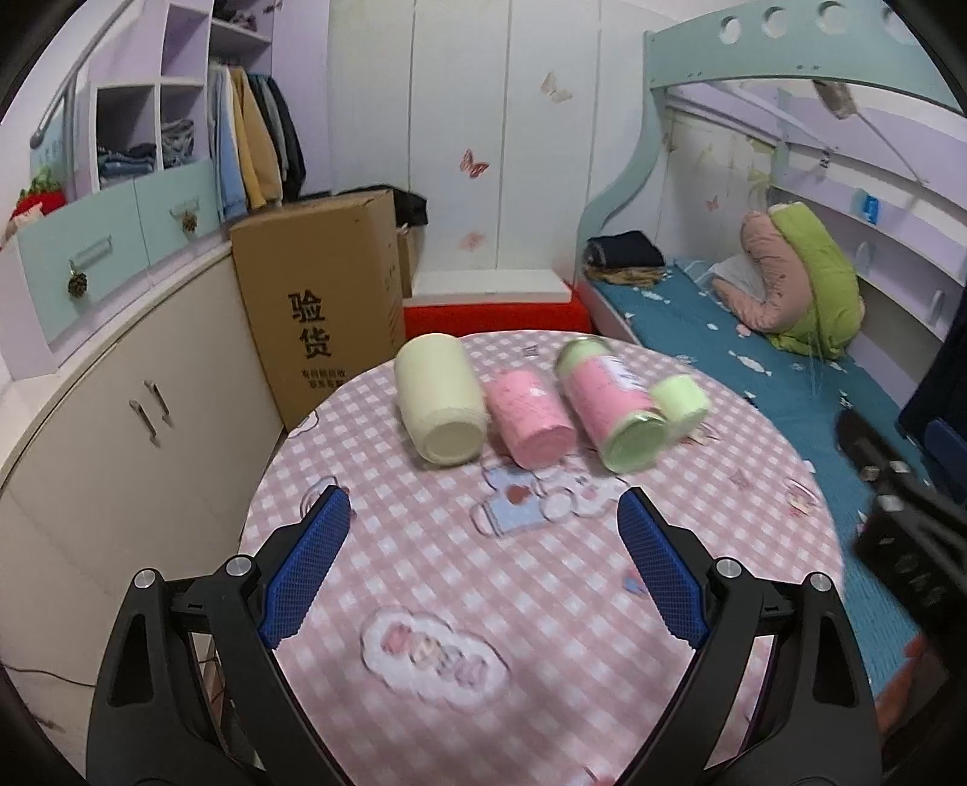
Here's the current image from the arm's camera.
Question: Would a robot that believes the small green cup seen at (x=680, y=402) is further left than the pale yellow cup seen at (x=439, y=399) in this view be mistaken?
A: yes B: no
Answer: A

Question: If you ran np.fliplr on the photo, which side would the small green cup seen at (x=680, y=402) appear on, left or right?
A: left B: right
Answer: A

